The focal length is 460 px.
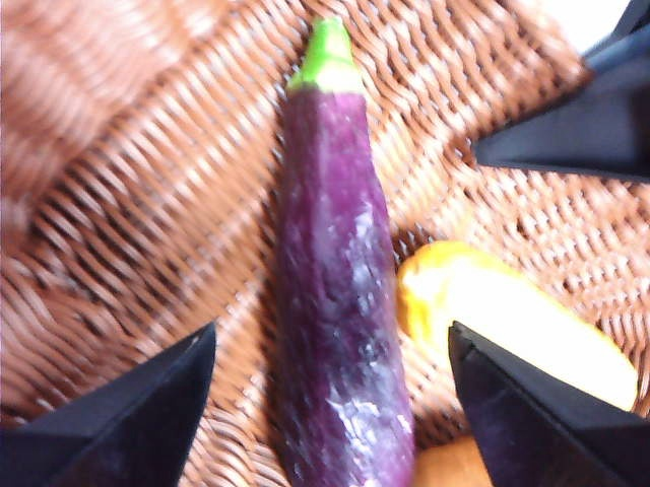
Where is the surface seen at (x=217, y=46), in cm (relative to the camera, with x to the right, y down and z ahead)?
(-3.5, -6.0, 13.9)

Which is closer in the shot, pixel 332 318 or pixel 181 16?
pixel 332 318

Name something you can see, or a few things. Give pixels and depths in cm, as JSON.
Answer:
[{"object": "eggplant", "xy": [340, 304], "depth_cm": 11.4}]

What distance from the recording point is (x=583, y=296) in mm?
170

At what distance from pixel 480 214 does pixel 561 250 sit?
0.111 ft

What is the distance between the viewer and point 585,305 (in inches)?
6.72

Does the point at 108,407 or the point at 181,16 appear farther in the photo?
the point at 181,16

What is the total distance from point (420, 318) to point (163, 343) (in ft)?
0.27

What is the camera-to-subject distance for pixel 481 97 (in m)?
0.15

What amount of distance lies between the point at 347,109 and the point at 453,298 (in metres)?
0.06

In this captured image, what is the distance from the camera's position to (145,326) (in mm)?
132

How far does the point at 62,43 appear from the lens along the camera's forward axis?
123 mm

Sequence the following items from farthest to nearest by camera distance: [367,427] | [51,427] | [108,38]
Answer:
[108,38]
[367,427]
[51,427]

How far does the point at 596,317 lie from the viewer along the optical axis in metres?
0.17

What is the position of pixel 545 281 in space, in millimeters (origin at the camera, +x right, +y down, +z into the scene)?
(77, 13, 167)

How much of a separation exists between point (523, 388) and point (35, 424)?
0.241ft

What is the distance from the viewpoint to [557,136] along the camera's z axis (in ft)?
0.45

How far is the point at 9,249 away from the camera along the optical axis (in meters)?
0.12
